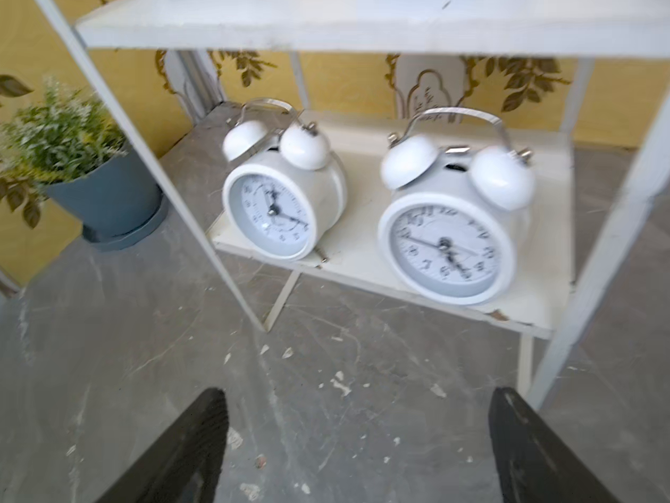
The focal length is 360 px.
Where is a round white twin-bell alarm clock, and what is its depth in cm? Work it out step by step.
Location: (454, 221)
Edge pixels: (392, 197), (530, 217)
Apparent span = √((530 - 392)² + (217 - 197)²) = 139 px
Physical span ≈ 7.6 cm
Distance from the camera = focal length · physical span / apparent span = 360 · 7.6 / 139 = 19.7 cm
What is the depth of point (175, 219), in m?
0.595
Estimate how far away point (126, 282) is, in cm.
51.9
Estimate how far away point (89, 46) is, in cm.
20.4
